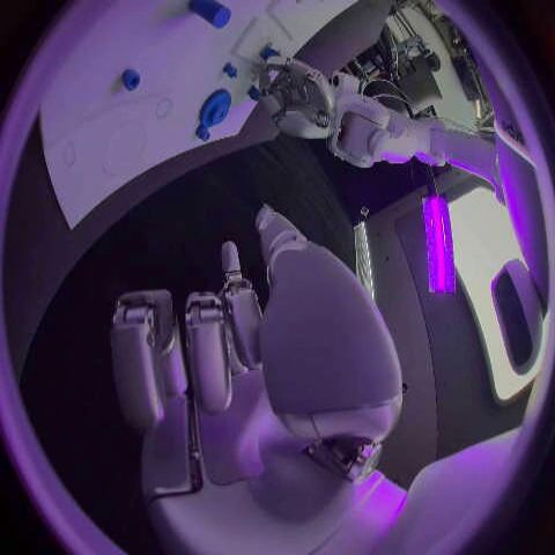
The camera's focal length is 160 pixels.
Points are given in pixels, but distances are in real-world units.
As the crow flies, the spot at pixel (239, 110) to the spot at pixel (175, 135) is 15.9 cm.
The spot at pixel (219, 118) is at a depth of 20.0 cm.
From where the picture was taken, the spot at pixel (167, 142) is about 16.9 cm away.
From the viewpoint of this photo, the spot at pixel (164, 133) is 15.0 cm away.
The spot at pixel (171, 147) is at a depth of 18.5 cm.
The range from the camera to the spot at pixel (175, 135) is 17.2 cm.
